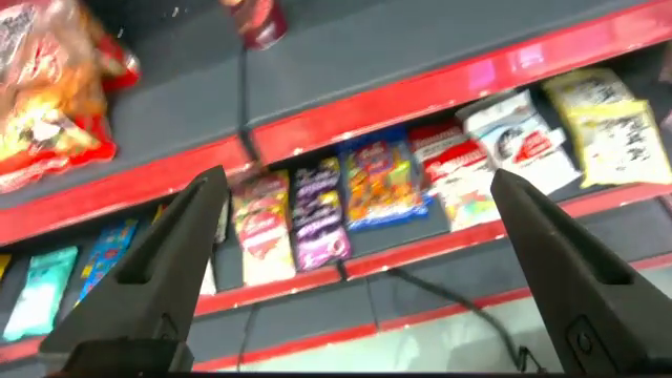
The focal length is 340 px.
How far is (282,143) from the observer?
1.196 feet

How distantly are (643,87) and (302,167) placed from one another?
740 mm

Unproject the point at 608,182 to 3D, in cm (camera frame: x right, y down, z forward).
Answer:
(49.3, -2.7, 62.0)

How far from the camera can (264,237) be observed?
0.73 m

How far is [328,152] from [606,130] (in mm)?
563

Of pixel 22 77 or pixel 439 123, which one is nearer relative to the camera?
pixel 22 77

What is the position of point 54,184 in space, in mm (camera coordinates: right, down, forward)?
(-330, -15, 402)

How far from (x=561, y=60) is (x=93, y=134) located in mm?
506

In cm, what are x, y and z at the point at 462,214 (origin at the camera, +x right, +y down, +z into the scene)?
(24.4, 3.4, 66.2)

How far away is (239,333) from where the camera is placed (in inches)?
41.73

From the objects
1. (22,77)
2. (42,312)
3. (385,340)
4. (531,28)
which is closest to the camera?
(531,28)

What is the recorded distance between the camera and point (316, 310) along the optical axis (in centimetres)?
103.7

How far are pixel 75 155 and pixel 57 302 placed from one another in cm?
55.8

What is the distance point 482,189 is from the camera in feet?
2.17

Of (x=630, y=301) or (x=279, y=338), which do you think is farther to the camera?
(x=279, y=338)

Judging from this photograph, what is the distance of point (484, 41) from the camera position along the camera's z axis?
1.072 ft

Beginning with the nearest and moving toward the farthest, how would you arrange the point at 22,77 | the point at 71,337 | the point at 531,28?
the point at 71,337 < the point at 531,28 < the point at 22,77

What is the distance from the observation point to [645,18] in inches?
12.12

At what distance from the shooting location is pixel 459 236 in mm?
664

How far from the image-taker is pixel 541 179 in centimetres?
65.0

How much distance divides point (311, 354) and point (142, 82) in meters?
0.88

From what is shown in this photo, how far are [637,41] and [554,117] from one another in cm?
45.4
